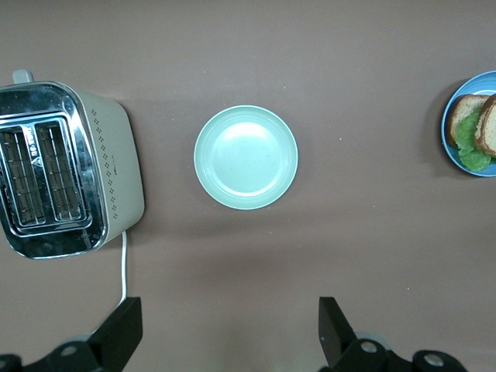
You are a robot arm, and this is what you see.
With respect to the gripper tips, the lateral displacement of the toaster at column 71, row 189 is 9.7 inches to the left.
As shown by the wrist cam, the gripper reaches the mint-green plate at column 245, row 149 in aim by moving up.
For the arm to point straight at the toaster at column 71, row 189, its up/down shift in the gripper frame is 1.5 inches up.
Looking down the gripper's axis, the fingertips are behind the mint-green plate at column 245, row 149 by 17.0 inches.
